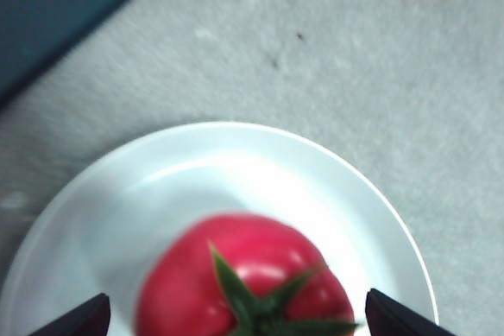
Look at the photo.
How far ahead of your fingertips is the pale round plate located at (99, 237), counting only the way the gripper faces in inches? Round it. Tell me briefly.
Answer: 2in forward.
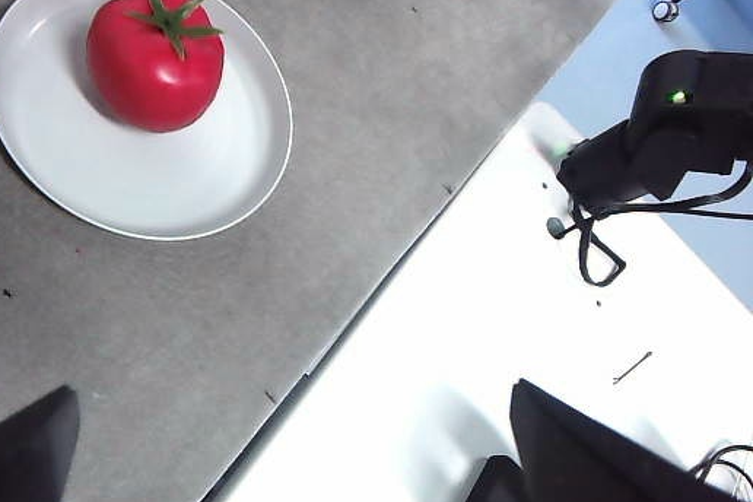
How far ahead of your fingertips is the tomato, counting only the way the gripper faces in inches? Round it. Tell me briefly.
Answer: 11in forward.
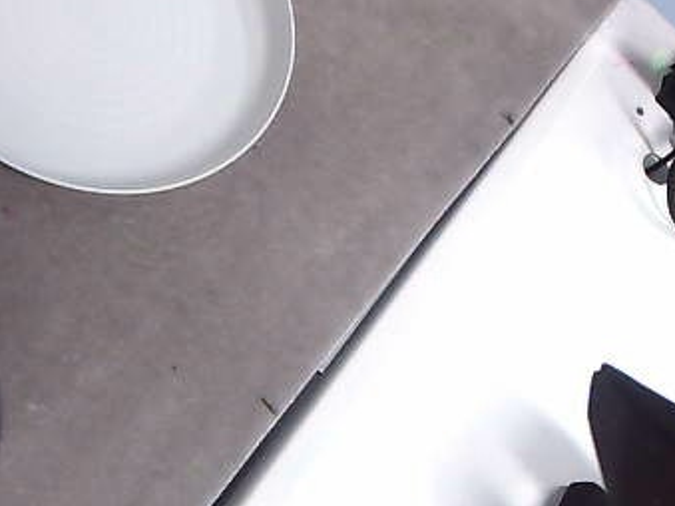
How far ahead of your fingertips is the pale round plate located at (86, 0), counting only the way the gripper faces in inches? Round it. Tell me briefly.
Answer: 13in forward.
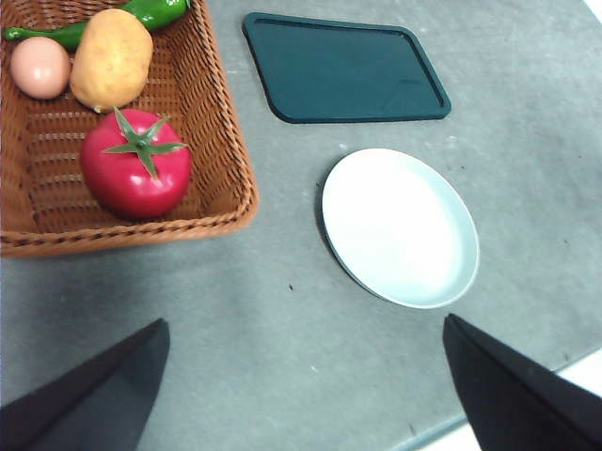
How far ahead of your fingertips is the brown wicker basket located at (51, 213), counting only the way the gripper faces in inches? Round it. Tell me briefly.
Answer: 8in forward.
